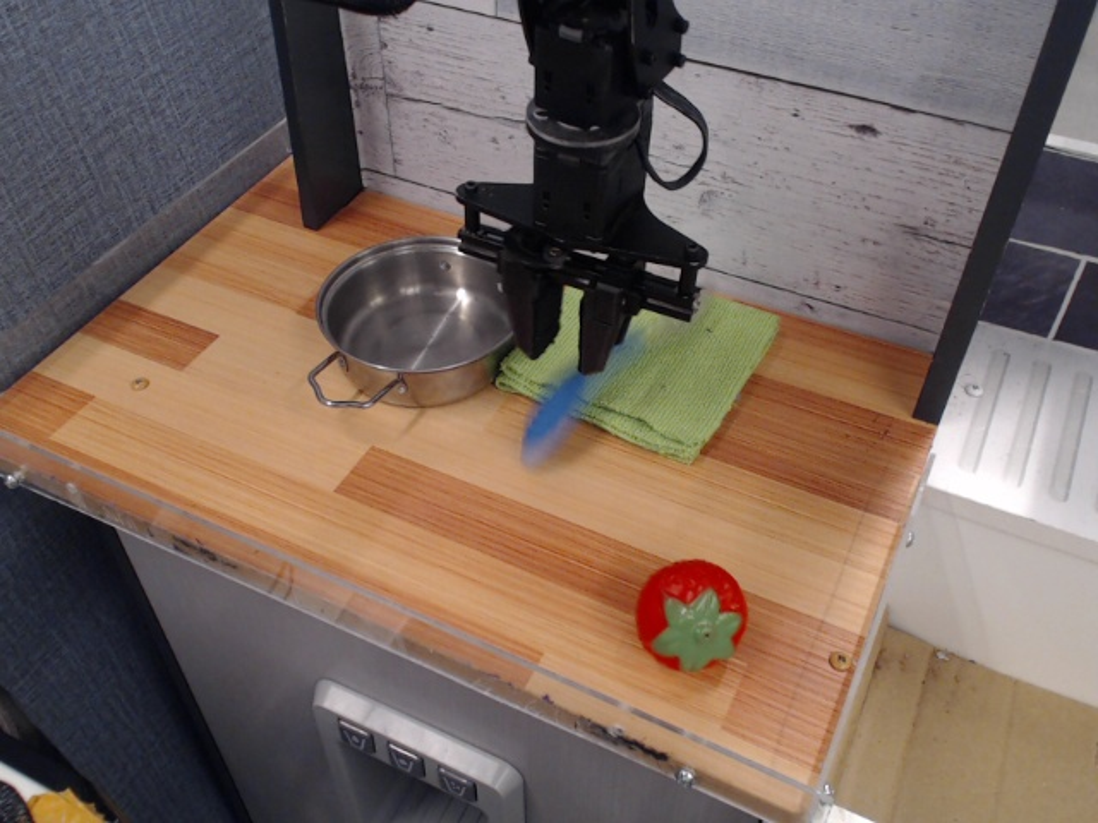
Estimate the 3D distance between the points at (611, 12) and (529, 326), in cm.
12.9
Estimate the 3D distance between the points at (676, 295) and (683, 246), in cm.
1.9
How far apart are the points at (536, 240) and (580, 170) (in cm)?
4.8
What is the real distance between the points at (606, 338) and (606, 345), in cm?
0.4
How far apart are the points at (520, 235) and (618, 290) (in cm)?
4.6
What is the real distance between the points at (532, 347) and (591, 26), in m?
0.14
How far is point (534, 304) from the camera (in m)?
0.42
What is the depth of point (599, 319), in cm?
40.3
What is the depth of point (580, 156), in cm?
35.3
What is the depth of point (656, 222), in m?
0.40
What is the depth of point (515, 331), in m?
0.43
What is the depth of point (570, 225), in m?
0.38
